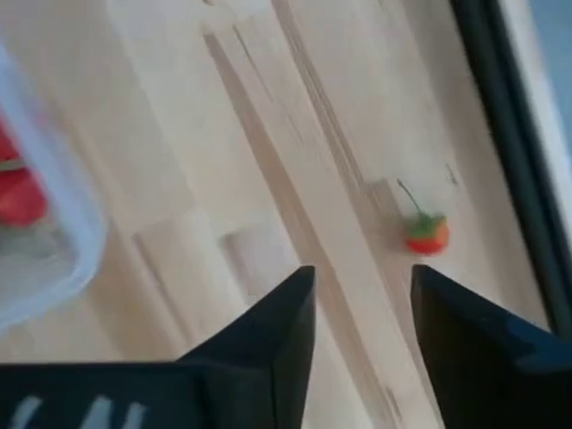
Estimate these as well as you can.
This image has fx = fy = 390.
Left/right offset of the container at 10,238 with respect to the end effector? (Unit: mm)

Something like 209 millimeters to the left.

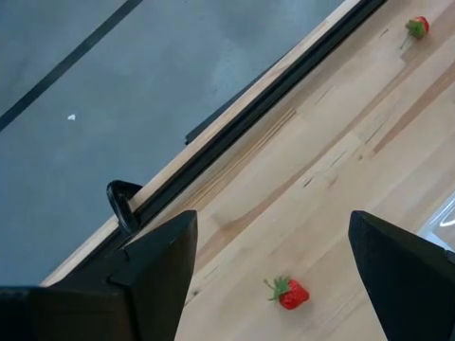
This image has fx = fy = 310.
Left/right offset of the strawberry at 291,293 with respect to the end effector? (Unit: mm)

Something like 33 millimeters to the right.

